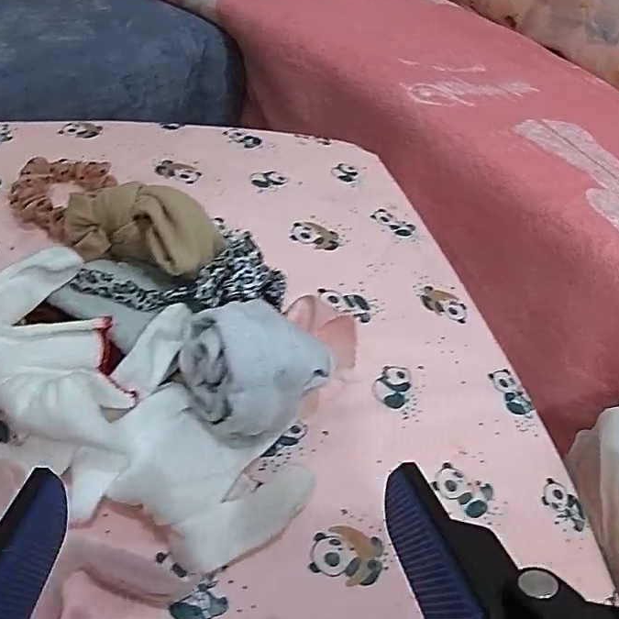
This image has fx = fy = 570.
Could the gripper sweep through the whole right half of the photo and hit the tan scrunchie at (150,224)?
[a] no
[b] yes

a

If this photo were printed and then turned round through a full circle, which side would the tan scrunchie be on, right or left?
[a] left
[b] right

a

